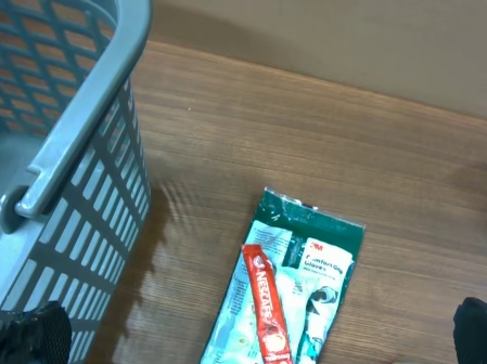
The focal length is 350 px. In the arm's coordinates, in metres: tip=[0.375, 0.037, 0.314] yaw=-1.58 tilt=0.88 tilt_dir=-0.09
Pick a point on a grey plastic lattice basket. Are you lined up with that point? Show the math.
Grey plastic lattice basket: pixel (37, 183)
Spot straight below the gripper: (241, 343)
Gap right in the image ≈ -0.101 m
Gap up in the image ≈ 0.060 m
Image right, in the arm's axes = (cos(yaw), sin(yaw)) = (cos(-1.58), sin(-1.58)) = (-0.009, -1.000)
Image up, in the arm's axes = (-sin(yaw), cos(yaw)) = (1.000, -0.009)
Move = gap right · image right + gap up · image up = -0.101 · (-0.009, -1.000) + 0.060 · (1.000, -0.009) = (0.061, 0.100) m
Target = tip + move = (0.375, 0.037) + (0.061, 0.100) = (0.436, 0.137) m
Distance to move = √(0.061² + 0.100²) = 0.117 m
Lined up (within 0.02 m)? 0.117 ≥ 0.02, so no
